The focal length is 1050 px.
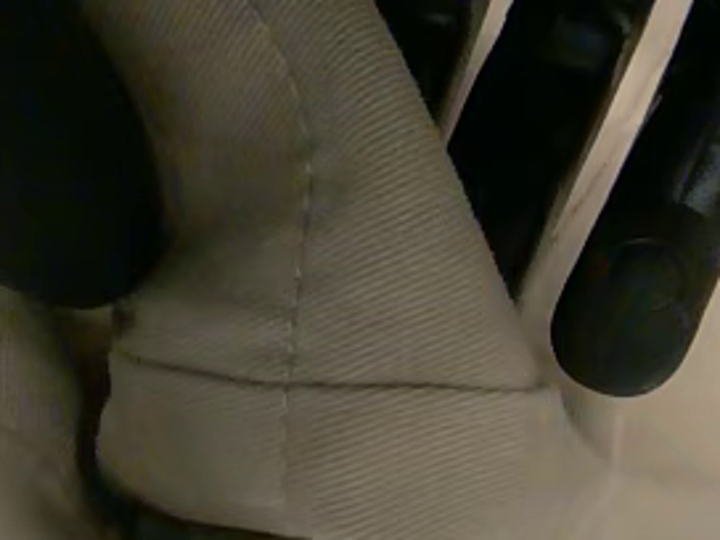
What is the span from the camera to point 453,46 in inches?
5.39

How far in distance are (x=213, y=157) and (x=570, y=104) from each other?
0.058 metres

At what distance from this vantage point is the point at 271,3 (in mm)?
87

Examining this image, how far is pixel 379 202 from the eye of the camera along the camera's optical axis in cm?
8.9

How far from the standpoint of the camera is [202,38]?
0.086m

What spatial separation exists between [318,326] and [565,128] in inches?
2.19

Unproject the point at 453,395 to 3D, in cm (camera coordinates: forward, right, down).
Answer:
(9.2, 0.8, 1.1)

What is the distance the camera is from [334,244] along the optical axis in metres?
0.089

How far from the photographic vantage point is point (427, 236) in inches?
3.59

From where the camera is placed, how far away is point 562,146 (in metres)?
0.132

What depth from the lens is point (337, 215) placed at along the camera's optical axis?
0.291 feet

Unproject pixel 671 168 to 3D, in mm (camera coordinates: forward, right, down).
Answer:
(121, 35, -11)

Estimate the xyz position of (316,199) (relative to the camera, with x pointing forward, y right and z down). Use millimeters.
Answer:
(88, -4, -6)

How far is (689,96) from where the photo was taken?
12.3 cm
